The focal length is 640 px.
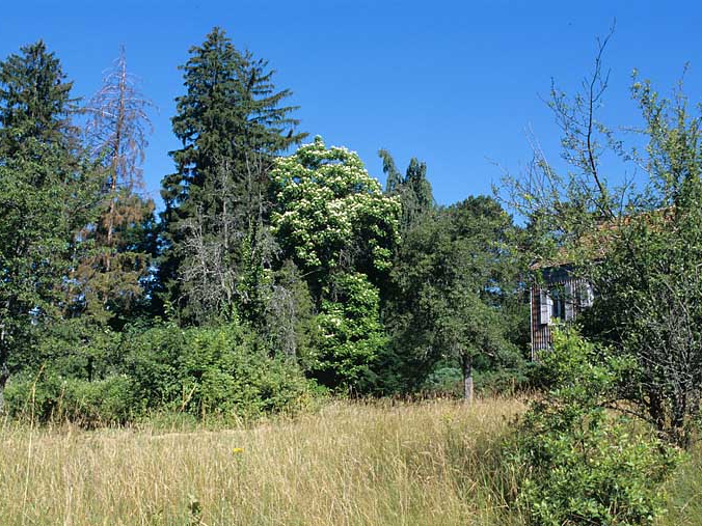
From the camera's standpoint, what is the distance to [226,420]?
10742 millimetres

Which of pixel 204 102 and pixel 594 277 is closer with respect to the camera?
pixel 594 277

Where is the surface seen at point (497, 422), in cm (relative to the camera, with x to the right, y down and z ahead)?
(150, 163, 647)

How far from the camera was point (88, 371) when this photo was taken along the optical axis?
14.3m

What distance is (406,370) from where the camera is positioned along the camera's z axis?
2183cm

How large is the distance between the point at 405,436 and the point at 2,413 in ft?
24.7

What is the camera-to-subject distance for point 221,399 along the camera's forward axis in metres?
13.5

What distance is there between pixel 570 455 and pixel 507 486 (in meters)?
0.89

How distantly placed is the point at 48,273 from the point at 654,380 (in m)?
10.6

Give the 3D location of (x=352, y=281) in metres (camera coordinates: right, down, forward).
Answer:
(0.06, 0.77, 26.11)

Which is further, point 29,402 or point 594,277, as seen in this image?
point 29,402

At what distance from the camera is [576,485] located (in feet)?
12.5

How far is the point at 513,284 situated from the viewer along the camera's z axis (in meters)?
19.5

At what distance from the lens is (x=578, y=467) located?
3.85m

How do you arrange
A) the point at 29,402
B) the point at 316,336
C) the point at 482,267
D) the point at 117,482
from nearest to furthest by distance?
1. the point at 117,482
2. the point at 29,402
3. the point at 482,267
4. the point at 316,336

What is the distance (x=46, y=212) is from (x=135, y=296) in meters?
15.4

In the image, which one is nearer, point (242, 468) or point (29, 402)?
point (242, 468)

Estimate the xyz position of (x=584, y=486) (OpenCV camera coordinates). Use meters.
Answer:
(1.39, 1.33, 3.79)

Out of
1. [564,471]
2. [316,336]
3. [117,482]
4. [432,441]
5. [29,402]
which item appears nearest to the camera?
[564,471]

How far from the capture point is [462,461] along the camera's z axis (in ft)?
17.2

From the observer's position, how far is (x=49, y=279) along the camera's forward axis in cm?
1167

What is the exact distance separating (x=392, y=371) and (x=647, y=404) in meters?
18.6

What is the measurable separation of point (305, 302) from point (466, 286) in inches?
241
